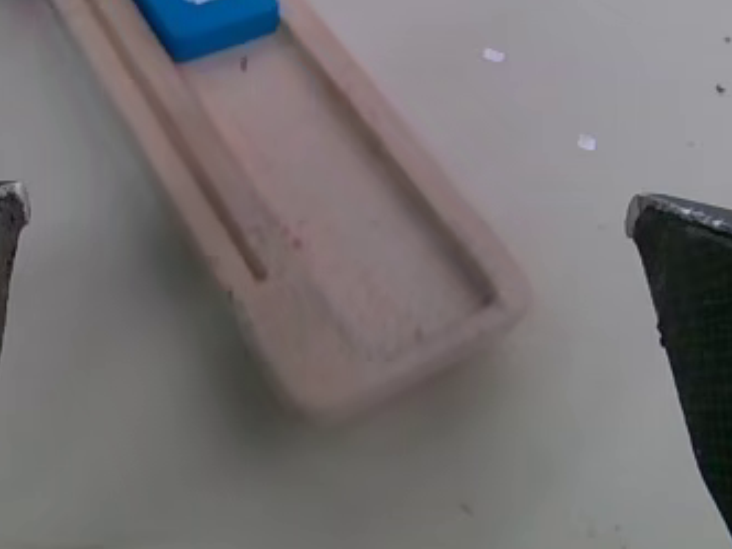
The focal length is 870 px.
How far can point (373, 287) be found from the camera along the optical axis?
7.85 inches

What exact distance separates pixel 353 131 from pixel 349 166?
0.011 metres

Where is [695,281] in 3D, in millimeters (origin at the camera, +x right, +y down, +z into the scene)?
(33, 0, 93)

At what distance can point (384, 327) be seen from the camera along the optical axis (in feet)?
0.637

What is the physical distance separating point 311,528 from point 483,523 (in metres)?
0.033

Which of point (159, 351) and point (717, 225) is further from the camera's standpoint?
point (159, 351)

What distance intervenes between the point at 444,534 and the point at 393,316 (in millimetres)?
47

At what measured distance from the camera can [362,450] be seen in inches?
7.06

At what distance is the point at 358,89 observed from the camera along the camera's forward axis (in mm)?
230

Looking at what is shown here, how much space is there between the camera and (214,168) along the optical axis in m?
0.209

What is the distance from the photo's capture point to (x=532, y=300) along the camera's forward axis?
20.3 centimetres

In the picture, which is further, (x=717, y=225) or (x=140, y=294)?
(x=140, y=294)

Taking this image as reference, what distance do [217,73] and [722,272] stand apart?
16.4 cm

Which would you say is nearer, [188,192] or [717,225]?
[717,225]

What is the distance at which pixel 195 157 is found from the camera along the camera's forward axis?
20.9 centimetres

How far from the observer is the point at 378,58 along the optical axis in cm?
23.6

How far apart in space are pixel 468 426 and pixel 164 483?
6.2 centimetres

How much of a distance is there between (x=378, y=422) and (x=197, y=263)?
0.172 ft

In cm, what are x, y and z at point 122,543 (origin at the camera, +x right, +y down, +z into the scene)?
(-4.4, 4.9, 15.9)

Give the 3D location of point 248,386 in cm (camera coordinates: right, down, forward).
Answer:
(-2.4, 2.3, 18.1)

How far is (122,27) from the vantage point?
0.740 feet
